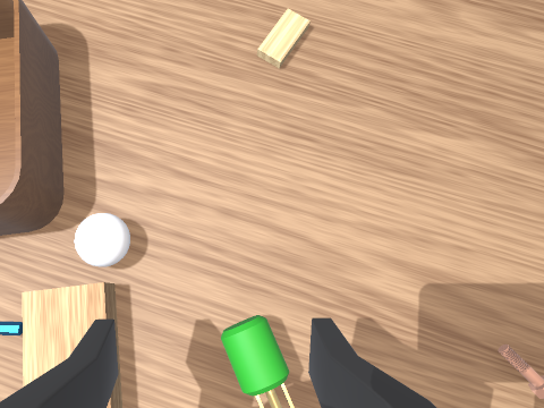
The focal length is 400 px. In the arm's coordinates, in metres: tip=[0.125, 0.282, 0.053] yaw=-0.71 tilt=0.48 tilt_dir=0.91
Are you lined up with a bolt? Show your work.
Bolt: pixel (534, 380)
Where the gripper would land: (216, 331)
Offset right in the picture ≈ 0.155 m
Offset up in the picture ≈ -0.022 m
Picture right, in the arm's axes = (cos(yaw), sin(yaw)) = (cos(-0.71), sin(-0.71)) = (0.758, -0.652)
Picture up, in the arm's axes = (-sin(yaw), cos(yaw)) = (0.652, 0.758)
Move = offset right × picture right + offset up × picture up = 0.155 × (0.758, -0.652) + (-0.022) × (0.652, 0.758) = (0.103, -0.118) m
Target = tip + move = (0.125, 0.282) + (0.103, -0.118) = (0.228, 0.164) m
Length of the move = √(0.103² + (-0.118)²) = 0.157 m
Lined up (within 0.02 m)? 0.157 ≥ 0.02, so no
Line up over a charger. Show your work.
Charger: pixel (256, 359)
Where the gripper would land: (216, 331)
Offset right in the picture ≈ 0.018 m
Offset up in the picture ≈ -0.010 m
Picture right, in the arm's axes = (cos(yaw), sin(yaw)) = (cos(-0.71), sin(-0.71)) = (0.758, -0.652)
Picture up, in the arm's axes = (-sin(yaw), cos(yaw)) = (0.652, 0.758)
Move = offset right × picture right + offset up × picture up = 0.018 × (0.758, -0.652) + (-0.010) × (0.652, 0.758) = (0.007, -0.019) m
Target = tip + move = (0.125, 0.282) + (0.007, -0.019) = (0.132, 0.263) m
Length of the move = √(0.007² + (-0.019)²) = 0.02025 m
Already lined up (within 0.02 m)? 0.02025 ≥ 0.02, so no
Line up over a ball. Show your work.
Ball: pixel (102, 239)
Where the gripper would land: (216, 331)
Offset right in the picture ≈ -0.055 m
Offset up in the picture ≈ 0.045 m
Picture right, in the arm's axes = (cos(yaw), sin(yaw)) = (cos(-0.71), sin(-0.71)) = (0.758, -0.652)
Picture up, in the arm's axes = (-sin(yaw), cos(yaw)) = (0.652, 0.758)
Move = offset right × picture right + offset up × picture up = -0.055 × (0.758, -0.652) + 0.045 × (0.652, 0.758) = (-0.012, 0.070) m
Target = tip + move = (0.125, 0.282) + (-0.012, 0.070) = (0.113, 0.352) m
Length of the move = √((-0.012)² + 0.070²) = 0.071 m
Already lined up (within 0.02 m)? 0.071 ≥ 0.02, so no
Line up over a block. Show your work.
Block: pixel (64, 326)
Where the gripper would land: (216, 331)
Offset right in the picture ≈ -0.073 m
Offset up in the picture ≈ 0.004 m
Picture right, in the arm's axes = (cos(yaw), sin(yaw)) = (cos(-0.71), sin(-0.71)) = (0.758, -0.652)
Picture up, in the arm's axes = (-sin(yaw), cos(yaw)) = (0.652, 0.758)
Move = offset right × picture right + offset up × picture up = -0.073 × (0.758, -0.652) + 0.004 × (0.652, 0.758) = (-0.053, 0.051) m
Target = tip + move = (0.125, 0.282) + (-0.053, 0.051) = (0.072, 0.333) m
Length of the move = √((-0.053)² + 0.051²) = 0.074 m
Already lined up (within 0.02 m)? 0.074 ≥ 0.02, so no
